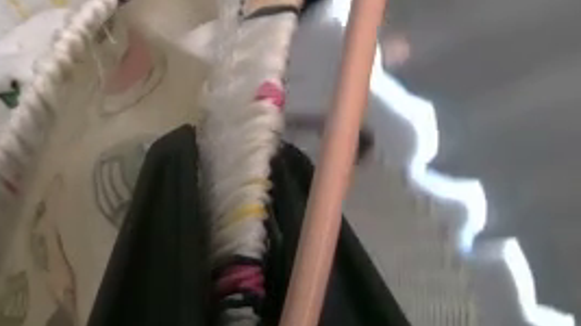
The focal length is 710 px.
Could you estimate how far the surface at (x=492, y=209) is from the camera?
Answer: 1.593 m, roughly.
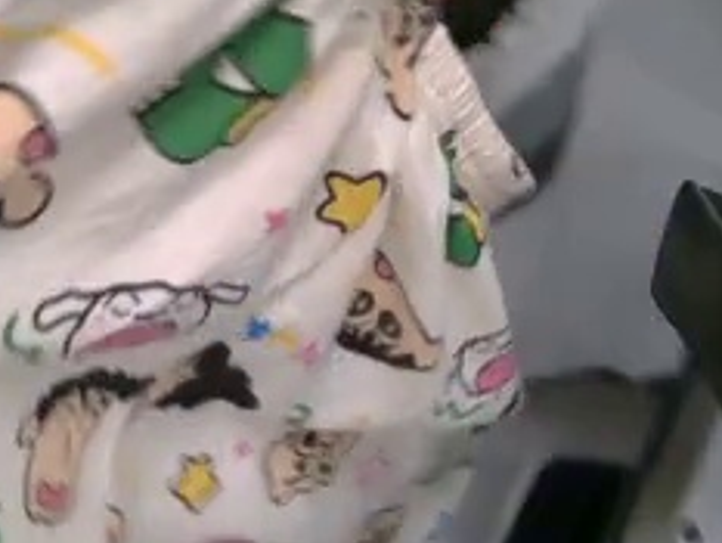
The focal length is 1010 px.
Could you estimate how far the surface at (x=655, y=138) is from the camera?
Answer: 1.305 m, roughly.
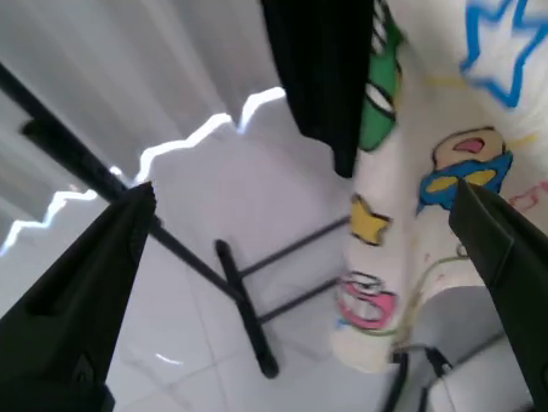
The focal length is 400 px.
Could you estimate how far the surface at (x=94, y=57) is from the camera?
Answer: 1.045 m, roughly.
